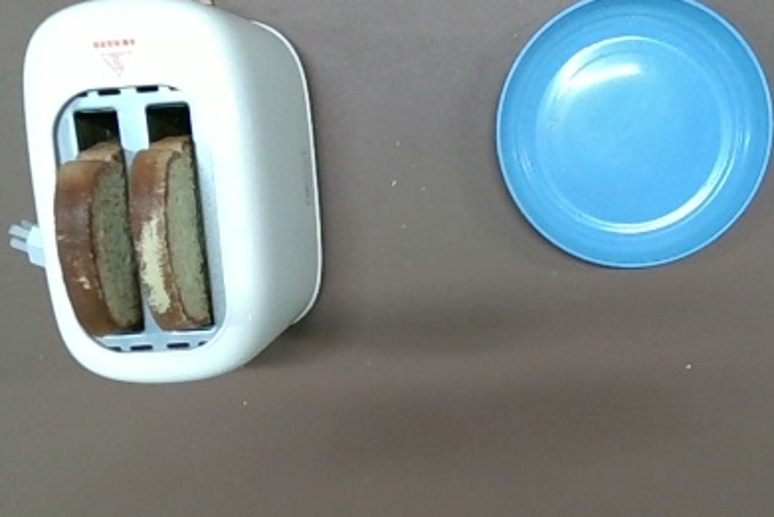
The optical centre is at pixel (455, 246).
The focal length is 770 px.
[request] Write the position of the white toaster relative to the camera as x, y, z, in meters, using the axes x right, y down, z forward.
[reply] (-0.173, -0.095, 0.412)
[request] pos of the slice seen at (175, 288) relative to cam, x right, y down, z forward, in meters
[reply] (-0.144, 0.022, 0.393)
